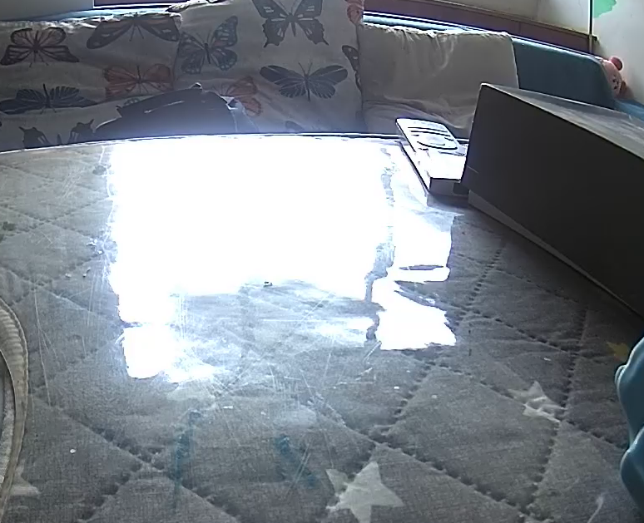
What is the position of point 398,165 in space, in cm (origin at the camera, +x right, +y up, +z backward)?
(5.5, 6.9, -44.1)

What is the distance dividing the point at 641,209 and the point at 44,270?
0.268 m

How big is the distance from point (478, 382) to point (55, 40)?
155.8cm

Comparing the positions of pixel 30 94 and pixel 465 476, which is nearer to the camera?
pixel 465 476

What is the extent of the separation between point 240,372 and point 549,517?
0.106 m

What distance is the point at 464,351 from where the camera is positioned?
0.745 feet

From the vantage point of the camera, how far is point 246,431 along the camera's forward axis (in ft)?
0.568

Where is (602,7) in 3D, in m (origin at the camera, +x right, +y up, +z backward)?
(1.316, 1.195, -2.501)

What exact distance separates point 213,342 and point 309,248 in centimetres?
9.3

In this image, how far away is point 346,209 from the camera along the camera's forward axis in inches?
13.61

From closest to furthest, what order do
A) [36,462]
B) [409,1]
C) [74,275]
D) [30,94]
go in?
[36,462]
[74,275]
[30,94]
[409,1]

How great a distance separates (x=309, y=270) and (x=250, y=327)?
0.055 metres

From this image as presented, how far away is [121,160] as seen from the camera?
0.400 metres

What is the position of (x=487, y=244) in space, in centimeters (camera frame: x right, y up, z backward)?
(8.9, 1.2, -32.8)

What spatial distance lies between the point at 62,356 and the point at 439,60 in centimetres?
200.9

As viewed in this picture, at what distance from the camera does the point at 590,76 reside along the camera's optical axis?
2.437 m

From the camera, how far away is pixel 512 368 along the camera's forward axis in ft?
0.722

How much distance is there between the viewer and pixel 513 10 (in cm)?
281.0

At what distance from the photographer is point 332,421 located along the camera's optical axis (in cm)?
18.2

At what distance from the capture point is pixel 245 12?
1.716 meters

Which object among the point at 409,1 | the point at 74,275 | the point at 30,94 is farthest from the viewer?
the point at 409,1

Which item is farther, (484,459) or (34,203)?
(34,203)

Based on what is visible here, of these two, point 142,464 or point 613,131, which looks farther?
point 613,131
